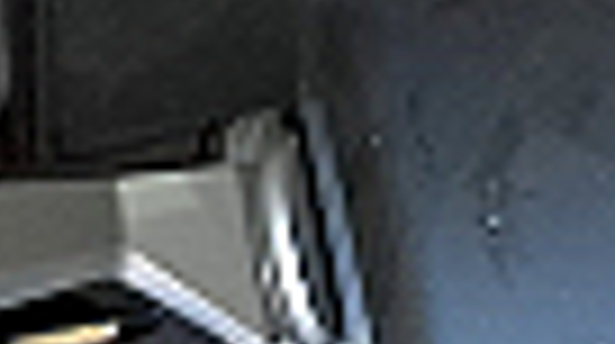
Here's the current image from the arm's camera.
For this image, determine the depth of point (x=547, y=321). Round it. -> Roughly 38cm
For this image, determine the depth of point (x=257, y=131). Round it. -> Roughly 36cm
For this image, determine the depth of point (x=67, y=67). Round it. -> Roughly 50cm
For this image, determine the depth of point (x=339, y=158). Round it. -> Roughly 41cm
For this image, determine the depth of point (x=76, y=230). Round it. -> Roughly 23cm
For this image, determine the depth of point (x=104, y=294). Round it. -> Roughly 27cm
